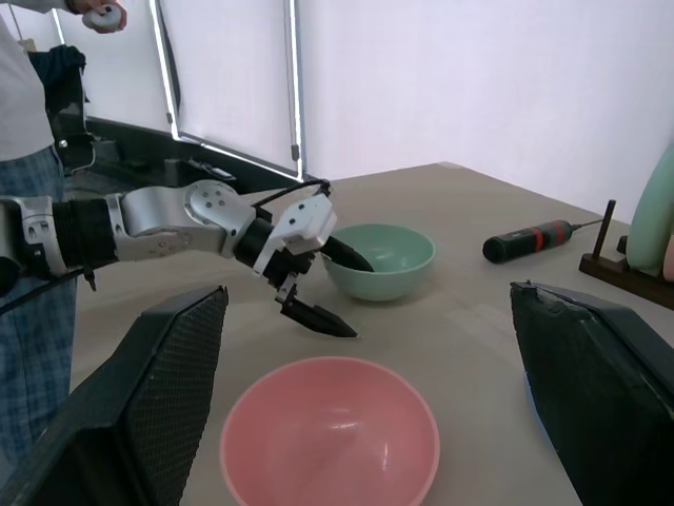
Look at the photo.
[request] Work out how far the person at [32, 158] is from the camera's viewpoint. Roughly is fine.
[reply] 71 centimeters.
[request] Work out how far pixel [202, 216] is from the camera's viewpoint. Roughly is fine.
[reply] 36 centimeters.
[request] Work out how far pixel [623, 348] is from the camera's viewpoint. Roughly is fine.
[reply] 7 centimeters.
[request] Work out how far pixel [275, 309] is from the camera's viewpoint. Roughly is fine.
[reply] 43 centimeters.
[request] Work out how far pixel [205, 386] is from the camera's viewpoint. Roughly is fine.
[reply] 9 centimeters.
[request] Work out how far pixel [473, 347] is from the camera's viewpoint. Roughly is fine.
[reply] 39 centimeters.
